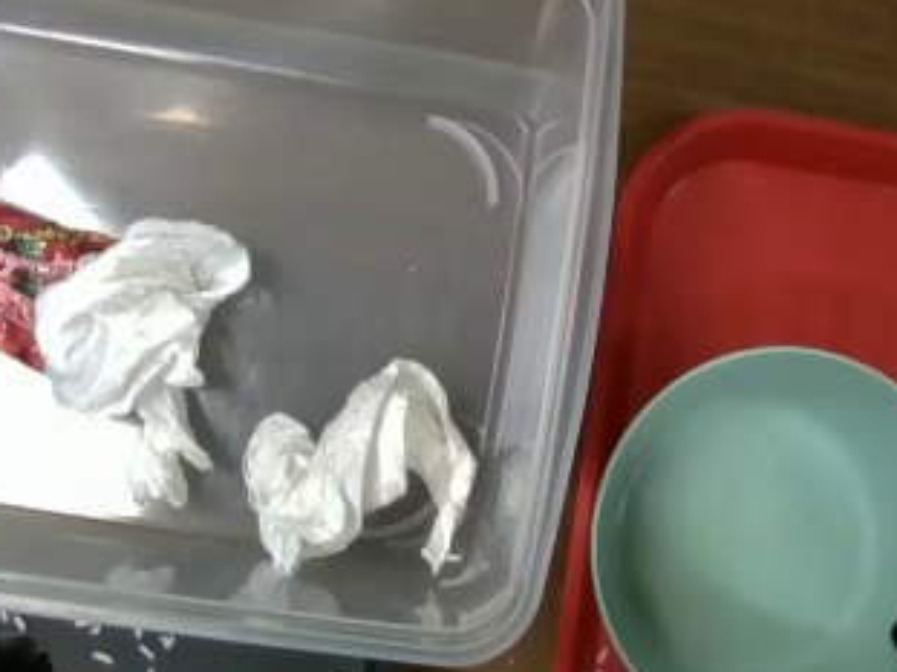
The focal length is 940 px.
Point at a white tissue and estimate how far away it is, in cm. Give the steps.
Location: (119, 324)
Endpoints: (35, 335), (198, 370)
Span in the image = sqrt((198 - 35)^2 + (370 - 335)^2) = 167 px
True span: about 4.8 cm
Distance = focal length * true span / span in the image = 940 * 4.8 / 167 = 27.0 cm
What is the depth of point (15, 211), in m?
0.296
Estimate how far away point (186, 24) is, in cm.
31.8
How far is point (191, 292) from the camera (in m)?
0.297
